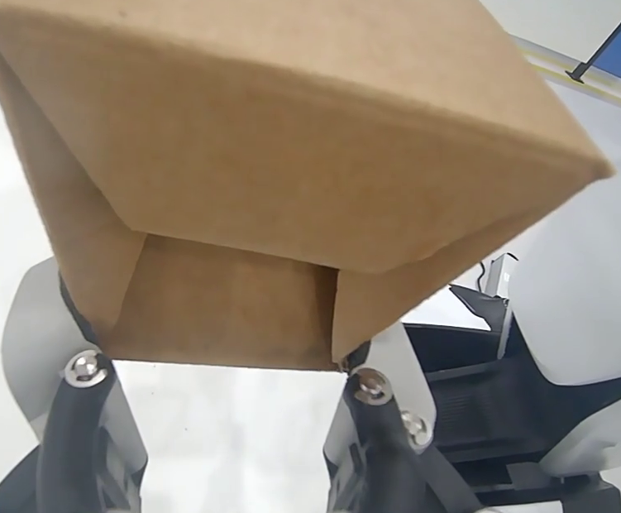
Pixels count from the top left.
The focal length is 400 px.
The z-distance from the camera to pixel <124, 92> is 0.044 metres.
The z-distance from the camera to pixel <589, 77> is 3.789 metres.
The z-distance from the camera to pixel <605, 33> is 3.516 metres.
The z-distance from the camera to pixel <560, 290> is 0.435 metres.
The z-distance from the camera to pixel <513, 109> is 0.057 metres.
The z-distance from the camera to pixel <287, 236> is 0.069 metres.
